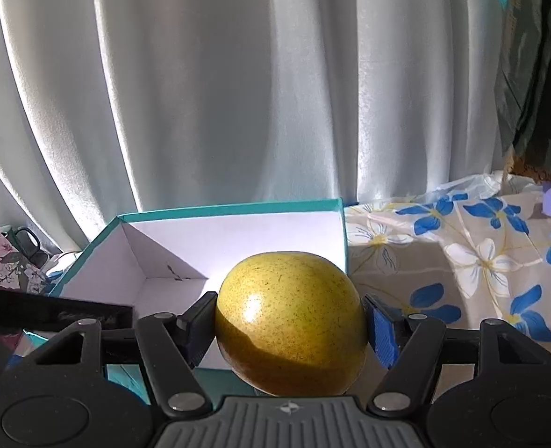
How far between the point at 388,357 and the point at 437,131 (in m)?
0.459

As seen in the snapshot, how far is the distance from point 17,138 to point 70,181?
13.8cm

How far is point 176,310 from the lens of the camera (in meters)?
0.412

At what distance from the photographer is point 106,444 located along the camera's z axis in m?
0.043

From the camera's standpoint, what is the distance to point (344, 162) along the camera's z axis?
0.516 m

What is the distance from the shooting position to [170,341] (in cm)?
8.3

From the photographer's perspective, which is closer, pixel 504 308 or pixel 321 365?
pixel 321 365

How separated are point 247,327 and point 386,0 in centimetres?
43.3

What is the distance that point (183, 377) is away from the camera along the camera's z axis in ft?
0.217

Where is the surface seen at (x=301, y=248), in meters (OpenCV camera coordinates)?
(0.030, 0.027, 0.395)

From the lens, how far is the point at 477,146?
48.6 cm

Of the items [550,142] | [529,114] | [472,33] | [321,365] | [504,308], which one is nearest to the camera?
[321,365]

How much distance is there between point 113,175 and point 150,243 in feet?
0.455

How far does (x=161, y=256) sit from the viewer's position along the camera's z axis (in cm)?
44.4

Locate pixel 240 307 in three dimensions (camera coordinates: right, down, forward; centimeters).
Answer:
(-1.1, 2.7, 11.2)

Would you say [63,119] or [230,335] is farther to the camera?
[63,119]

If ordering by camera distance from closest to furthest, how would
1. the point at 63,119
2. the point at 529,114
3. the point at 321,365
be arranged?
the point at 321,365 → the point at 529,114 → the point at 63,119

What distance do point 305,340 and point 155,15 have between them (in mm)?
427

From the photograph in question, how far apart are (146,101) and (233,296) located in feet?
1.288

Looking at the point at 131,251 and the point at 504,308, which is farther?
the point at 131,251

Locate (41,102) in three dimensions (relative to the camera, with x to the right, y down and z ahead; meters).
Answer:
(-0.336, -0.170, 0.392)

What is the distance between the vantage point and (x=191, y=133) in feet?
1.535

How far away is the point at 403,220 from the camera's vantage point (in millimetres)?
478
